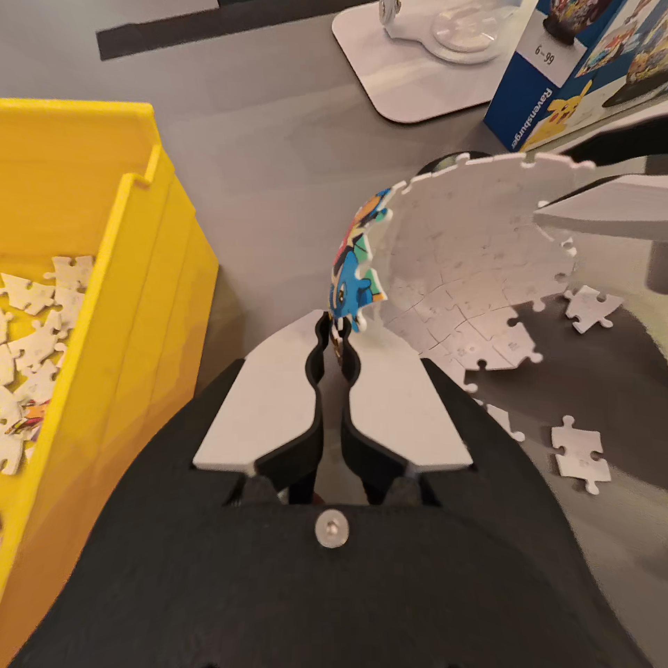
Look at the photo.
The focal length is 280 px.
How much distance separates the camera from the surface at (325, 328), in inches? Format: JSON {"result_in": 4.8}
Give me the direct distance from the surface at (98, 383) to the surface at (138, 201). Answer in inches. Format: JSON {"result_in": 2.7}
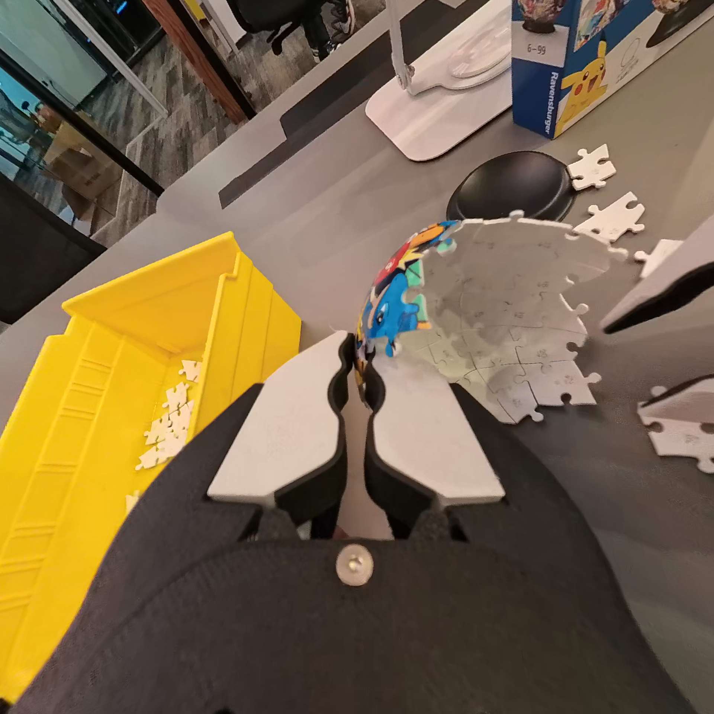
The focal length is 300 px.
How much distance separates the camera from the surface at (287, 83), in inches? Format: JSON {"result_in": 82.5}
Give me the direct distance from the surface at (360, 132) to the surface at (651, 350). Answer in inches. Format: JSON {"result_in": 14.2}
